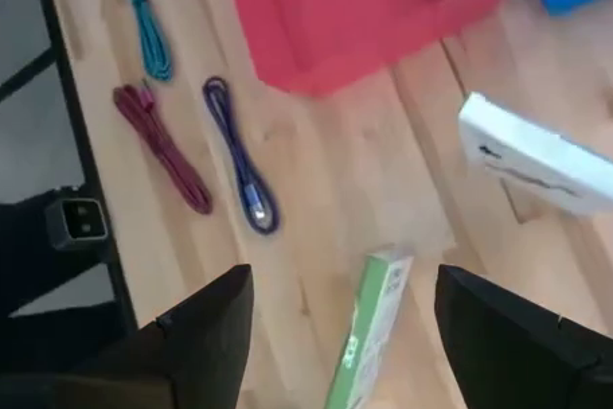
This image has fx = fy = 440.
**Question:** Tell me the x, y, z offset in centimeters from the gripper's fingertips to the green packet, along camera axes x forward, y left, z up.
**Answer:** (15.0, -2.0, -5.6)

